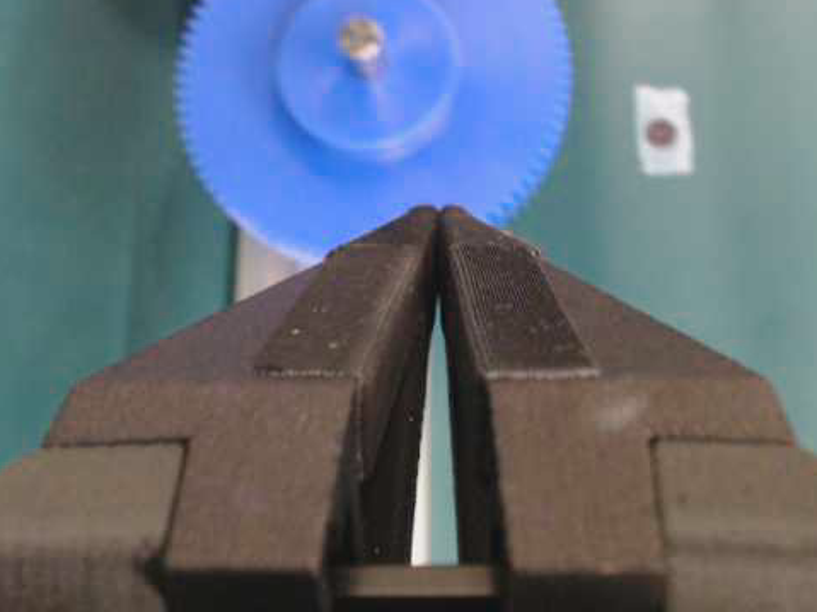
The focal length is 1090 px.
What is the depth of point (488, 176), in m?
0.33
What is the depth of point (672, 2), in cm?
39.8
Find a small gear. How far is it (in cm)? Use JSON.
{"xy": [377, 70], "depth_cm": 32.1}
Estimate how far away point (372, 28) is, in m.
0.31
